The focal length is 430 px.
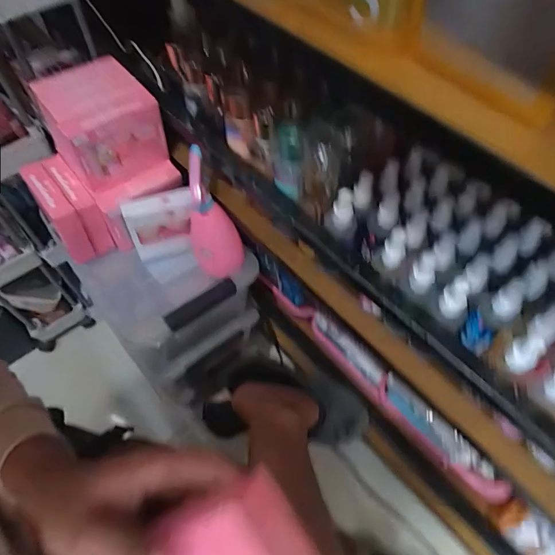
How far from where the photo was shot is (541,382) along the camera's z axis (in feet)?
1.34

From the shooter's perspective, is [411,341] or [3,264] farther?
[3,264]

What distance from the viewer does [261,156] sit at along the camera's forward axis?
583mm

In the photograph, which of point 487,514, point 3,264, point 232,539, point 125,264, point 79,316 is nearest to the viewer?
point 232,539

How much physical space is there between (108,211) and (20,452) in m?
0.50

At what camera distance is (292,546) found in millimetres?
206

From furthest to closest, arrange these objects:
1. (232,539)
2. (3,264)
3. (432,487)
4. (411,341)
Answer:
(3,264) > (432,487) > (411,341) > (232,539)

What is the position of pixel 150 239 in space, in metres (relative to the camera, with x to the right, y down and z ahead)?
(-0.224, -0.066, 0.760)

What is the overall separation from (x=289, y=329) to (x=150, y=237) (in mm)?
353

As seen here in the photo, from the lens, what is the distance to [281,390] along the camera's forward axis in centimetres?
65.4

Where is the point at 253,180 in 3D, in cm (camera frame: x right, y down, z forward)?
(-3.3, -13.3, 59.4)

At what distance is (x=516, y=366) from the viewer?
1.390ft

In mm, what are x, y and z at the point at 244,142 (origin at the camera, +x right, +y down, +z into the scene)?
(-46, -190, 607)

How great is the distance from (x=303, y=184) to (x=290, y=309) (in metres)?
0.39

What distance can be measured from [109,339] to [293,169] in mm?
915

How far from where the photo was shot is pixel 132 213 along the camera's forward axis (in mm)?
703

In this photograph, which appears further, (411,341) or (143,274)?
(143,274)

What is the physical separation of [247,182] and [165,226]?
207 mm

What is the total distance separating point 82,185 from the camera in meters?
0.73

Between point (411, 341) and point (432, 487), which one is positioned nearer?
point (411, 341)

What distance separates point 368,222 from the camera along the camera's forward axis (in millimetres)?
554

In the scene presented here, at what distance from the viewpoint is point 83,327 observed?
1.24 meters

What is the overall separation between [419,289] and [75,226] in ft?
1.78
